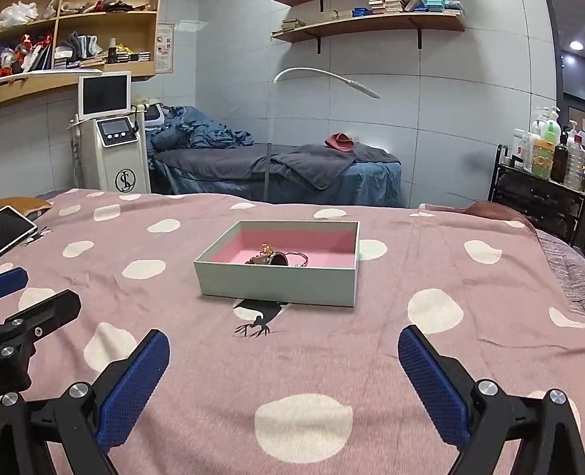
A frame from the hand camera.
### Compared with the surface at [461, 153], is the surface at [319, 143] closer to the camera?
no

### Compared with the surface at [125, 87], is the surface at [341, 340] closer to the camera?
yes

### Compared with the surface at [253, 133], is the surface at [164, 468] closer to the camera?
yes

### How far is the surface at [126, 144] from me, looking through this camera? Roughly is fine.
about 1.4 meters

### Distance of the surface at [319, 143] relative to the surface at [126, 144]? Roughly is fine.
about 1.2 meters

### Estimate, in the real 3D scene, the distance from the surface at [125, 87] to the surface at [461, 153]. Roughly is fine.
about 1.9 meters

